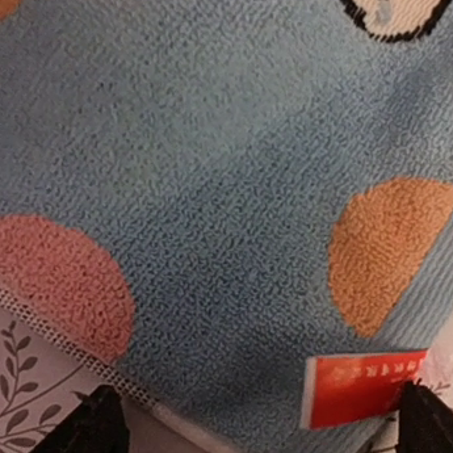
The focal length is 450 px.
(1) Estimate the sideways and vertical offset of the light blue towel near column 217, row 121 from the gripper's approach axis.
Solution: left by 1.0 centimetres / up by 5.7 centimetres
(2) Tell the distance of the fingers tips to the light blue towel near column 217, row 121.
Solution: 6.7 centimetres
